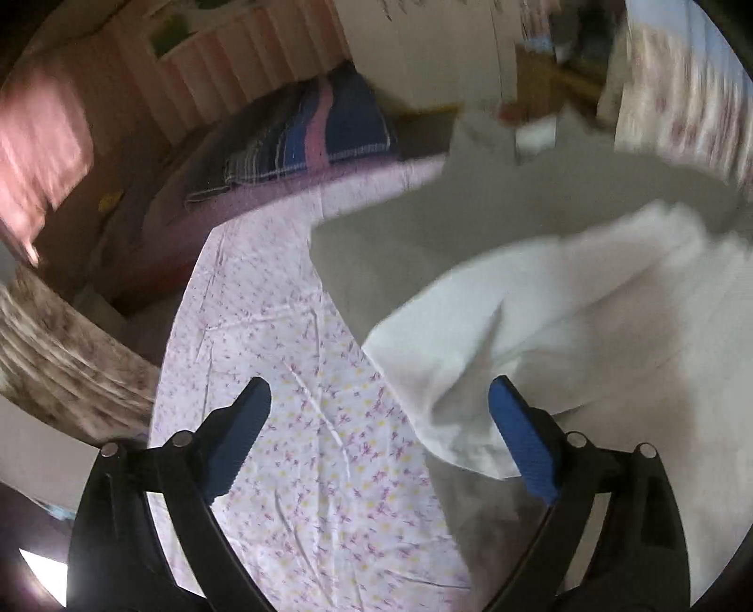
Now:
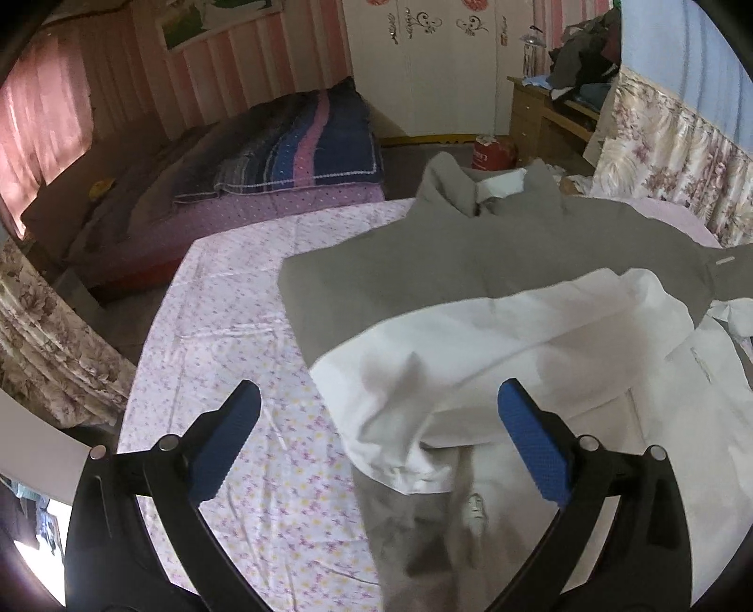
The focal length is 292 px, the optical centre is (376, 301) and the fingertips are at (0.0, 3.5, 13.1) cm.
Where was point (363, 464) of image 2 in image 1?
[442, 450]
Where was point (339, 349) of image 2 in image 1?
[396, 314]
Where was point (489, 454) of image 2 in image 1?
[580, 422]
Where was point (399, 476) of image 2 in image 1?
[488, 457]
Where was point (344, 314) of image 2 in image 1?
[393, 276]
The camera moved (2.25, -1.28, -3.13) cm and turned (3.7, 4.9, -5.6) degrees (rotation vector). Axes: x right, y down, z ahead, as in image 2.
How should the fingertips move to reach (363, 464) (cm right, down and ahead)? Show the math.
In image 1: (442, 450)
Lens distortion: too large to triangulate
Depth by eye: about 16.2 cm
Right of the camera: about -0.8 cm
Down from the camera: about 10.2 cm
From the fingertips = (right, down, depth) - fingertips = (-0.8, 10.2, 16.2) - (0.0, 3.5, 13.1) = (-0.8, 6.7, 3.1) cm
Between the fingers? no
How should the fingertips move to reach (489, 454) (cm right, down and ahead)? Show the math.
In image 1: (580, 422)
Lens distortion: too large to triangulate
Depth by eye: about 15.5 cm
Right of the camera: about 7.1 cm
Down from the camera: about 9.6 cm
From the fingertips = (right, down, depth) - fingertips = (7.1, 9.6, 15.5) - (0.0, 3.5, 13.1) = (7.1, 6.1, 2.4) cm
Between the fingers? no
